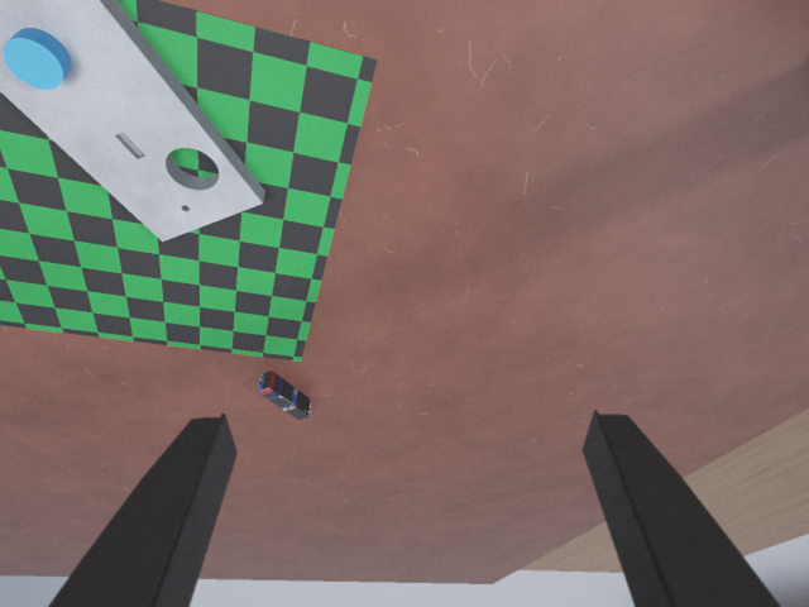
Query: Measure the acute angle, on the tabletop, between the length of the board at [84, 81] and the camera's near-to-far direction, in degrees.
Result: 20
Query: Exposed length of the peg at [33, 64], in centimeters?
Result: 1
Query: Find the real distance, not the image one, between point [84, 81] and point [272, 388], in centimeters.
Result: 29
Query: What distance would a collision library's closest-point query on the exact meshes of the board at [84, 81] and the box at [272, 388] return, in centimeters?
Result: 18
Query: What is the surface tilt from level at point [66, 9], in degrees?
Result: 0
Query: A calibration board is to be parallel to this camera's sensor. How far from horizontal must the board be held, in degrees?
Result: 50
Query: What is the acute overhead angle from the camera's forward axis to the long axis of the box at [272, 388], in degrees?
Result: 25
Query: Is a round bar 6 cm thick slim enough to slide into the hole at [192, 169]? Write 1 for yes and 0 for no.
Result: 0
